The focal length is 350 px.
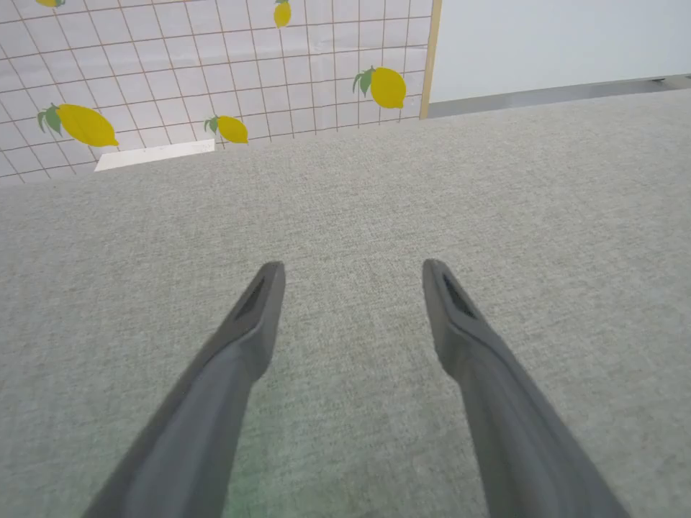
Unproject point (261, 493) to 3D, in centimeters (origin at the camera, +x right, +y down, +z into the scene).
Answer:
(-2.2, 6.2, 9.2)

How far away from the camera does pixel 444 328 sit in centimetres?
8.7

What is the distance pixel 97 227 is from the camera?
0.574 ft

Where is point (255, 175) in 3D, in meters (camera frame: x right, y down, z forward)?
(-0.055, -0.052, 0.211)

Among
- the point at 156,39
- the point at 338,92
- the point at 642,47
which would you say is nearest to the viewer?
the point at 156,39

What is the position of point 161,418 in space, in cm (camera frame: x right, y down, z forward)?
(-3.2, 2.8, 6.1)

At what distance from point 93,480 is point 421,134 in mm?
250

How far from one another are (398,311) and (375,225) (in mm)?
52

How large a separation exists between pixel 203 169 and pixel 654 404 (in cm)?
24.1

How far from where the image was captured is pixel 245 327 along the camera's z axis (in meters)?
0.082

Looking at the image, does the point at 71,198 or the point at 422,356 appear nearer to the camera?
the point at 422,356

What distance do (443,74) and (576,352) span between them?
3.256ft

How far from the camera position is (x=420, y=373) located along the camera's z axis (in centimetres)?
11.5

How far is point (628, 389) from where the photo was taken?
109 mm

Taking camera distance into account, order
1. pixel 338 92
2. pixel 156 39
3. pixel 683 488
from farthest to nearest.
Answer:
1. pixel 338 92
2. pixel 156 39
3. pixel 683 488

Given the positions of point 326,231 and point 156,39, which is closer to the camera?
point 326,231

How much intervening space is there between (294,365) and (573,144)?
0.754 feet

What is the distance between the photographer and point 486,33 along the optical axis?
890 millimetres

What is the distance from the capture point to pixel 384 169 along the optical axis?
0.210 m

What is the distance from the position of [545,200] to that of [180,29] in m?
0.651

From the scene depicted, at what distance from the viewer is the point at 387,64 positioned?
0.701 metres

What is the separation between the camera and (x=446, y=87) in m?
0.966

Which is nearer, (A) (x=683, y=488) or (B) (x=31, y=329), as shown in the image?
(A) (x=683, y=488)
